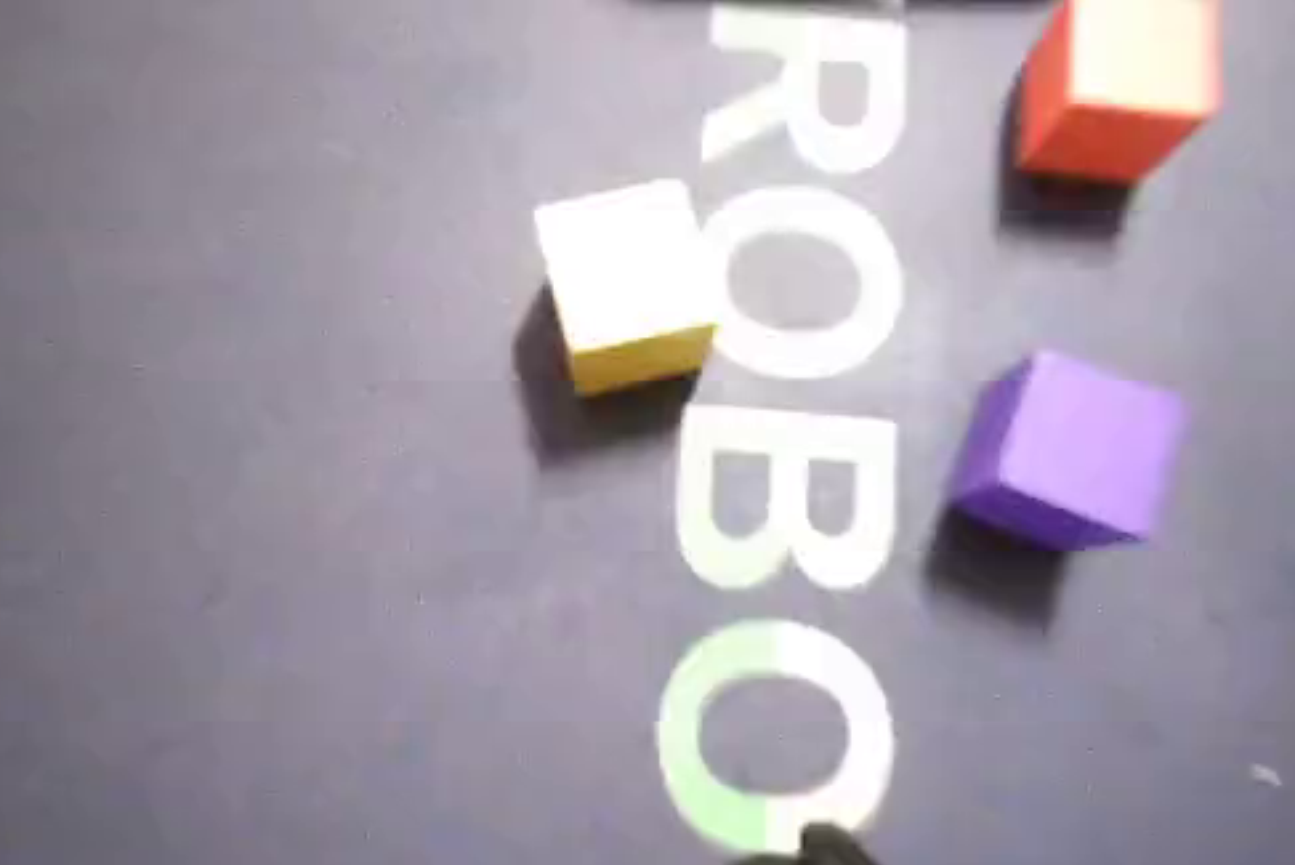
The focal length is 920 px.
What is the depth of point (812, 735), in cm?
17.0
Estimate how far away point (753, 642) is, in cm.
17.2
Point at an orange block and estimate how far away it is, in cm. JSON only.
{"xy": [1118, 75], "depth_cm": 17.1}
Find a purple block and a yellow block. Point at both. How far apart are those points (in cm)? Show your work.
Purple block: pixel (1070, 448), depth ≈ 15.8 cm
Yellow block: pixel (620, 286), depth ≈ 15.2 cm
Offset across the image ≈ 8.1 cm
Depth offset = 15.8 - 15.2 = 0.6 cm
Straight-line distance = √(offset across the image² + depth offset²) = √(8.1² + 0.6²) = 8.1 cm
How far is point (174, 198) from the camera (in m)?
0.168
